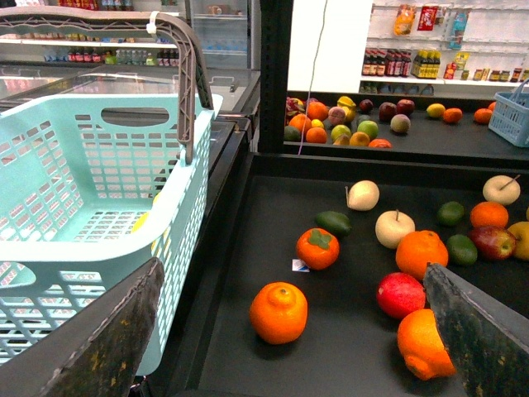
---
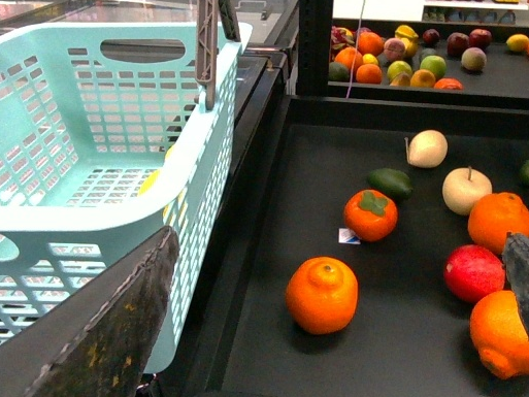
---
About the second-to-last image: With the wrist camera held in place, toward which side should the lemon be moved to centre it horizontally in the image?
left
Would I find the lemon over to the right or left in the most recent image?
right
